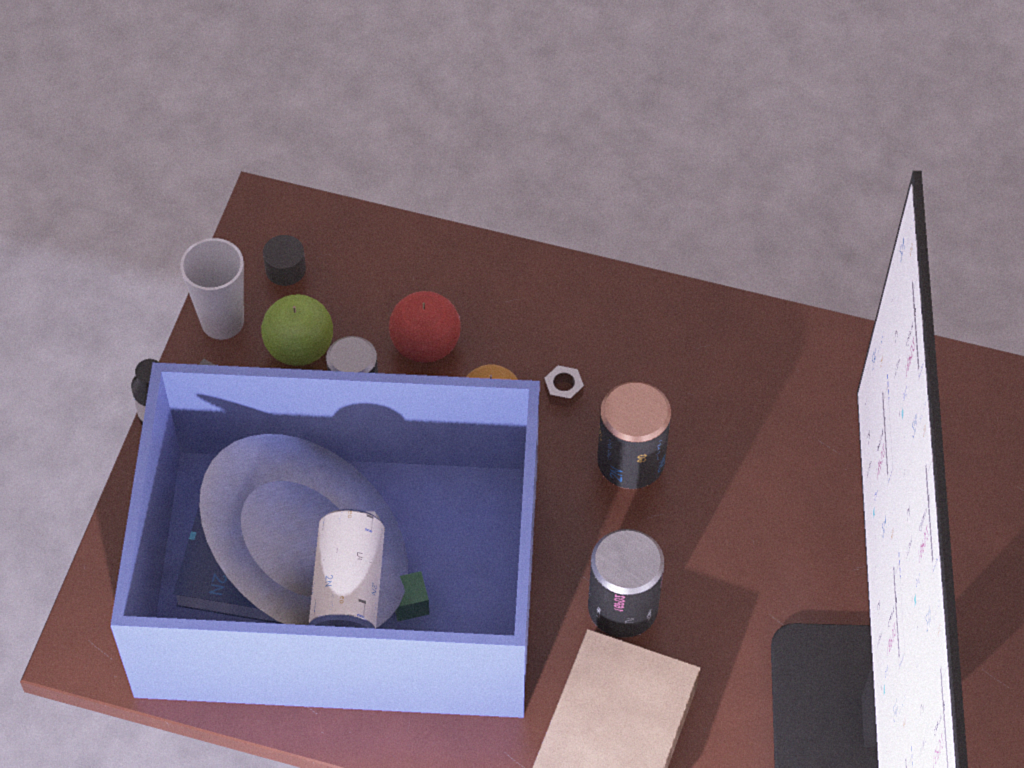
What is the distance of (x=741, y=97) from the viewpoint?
3.605m

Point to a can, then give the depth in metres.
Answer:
(347, 570), 2.270 metres

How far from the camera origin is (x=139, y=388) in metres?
2.476

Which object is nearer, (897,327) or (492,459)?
(897,327)

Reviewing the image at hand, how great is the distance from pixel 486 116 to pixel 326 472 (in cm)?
126.5

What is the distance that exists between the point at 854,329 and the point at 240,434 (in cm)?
70.2

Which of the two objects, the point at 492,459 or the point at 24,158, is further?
the point at 24,158

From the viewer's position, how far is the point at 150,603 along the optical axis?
2.379 metres

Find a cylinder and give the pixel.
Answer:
[284, 260]

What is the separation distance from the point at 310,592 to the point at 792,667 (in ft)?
1.647

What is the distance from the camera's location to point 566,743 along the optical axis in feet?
7.526

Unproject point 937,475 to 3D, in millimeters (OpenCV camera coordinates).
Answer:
(351, 76, 1905)

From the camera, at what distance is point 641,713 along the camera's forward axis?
231.1 centimetres

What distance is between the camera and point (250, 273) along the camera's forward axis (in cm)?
264.9

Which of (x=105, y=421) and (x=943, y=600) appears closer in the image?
(x=943, y=600)

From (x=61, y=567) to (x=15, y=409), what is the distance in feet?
0.883

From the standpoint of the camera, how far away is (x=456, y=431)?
2.450 meters

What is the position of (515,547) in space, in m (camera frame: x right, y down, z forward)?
(0.004, 0.174, 2.461)

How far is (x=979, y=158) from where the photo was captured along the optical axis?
11.630ft
